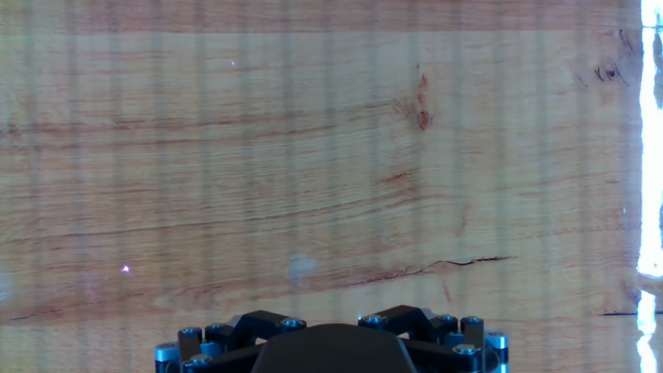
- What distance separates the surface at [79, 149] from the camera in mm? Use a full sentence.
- The surface at [79, 149] has a depth from the camera of 446mm.
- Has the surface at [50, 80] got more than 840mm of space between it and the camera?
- no
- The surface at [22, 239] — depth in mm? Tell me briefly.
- From the lens, the surface at [22, 239] is about 446mm away.
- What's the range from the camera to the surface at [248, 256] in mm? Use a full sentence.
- Looking through the camera, the surface at [248, 256] is about 450mm away.
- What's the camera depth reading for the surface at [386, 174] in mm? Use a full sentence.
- Judging by eye, the surface at [386, 174] is 451mm from the camera.
